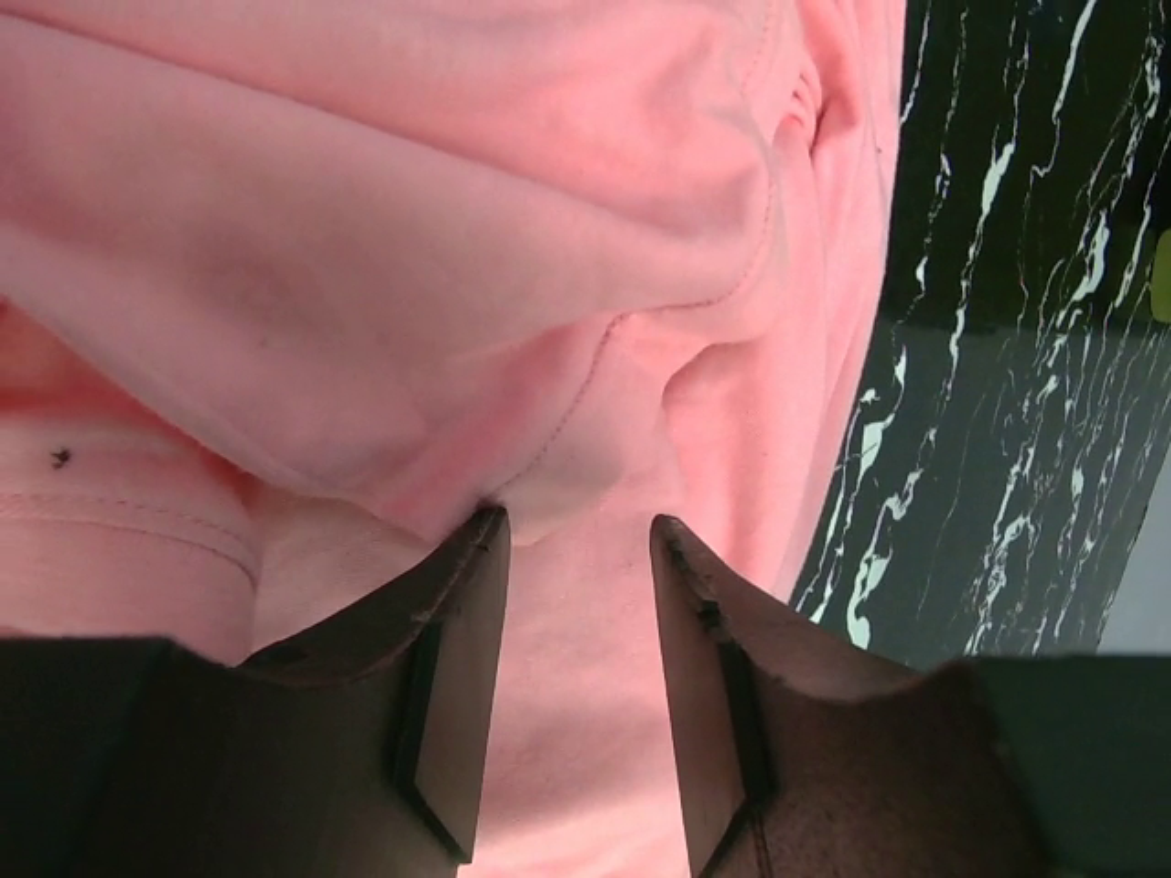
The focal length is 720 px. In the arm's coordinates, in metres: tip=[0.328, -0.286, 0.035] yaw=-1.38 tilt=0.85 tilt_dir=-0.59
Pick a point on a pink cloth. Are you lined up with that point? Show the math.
Pink cloth: at (359, 269)
Where the gripper would land, going straight down: (562, 529)
Gap right in the image ≈ -0.043 m
Gap up in the image ≈ 0.056 m
Image right, in the arm's axes = (cos(yaw), sin(yaw)) = (cos(-1.38), sin(-1.38)) = (0.190, -0.982)
Image up, in the arm's axes = (-sin(yaw), cos(yaw)) = (0.982, 0.190)
Move = gap right * image right + gap up * image up = -0.043 * (0.190, -0.982) + 0.056 * (0.982, 0.190) = (0.047, 0.053) m
New position = tip + move = (0.328, -0.286) + (0.047, 0.053) = (0.375, -0.233) m
Length of the move = sqrt(0.047^2 + 0.053^2) = 0.071 m
Lined up (within 0.02 m)? 0.071 >= 0.02, so no
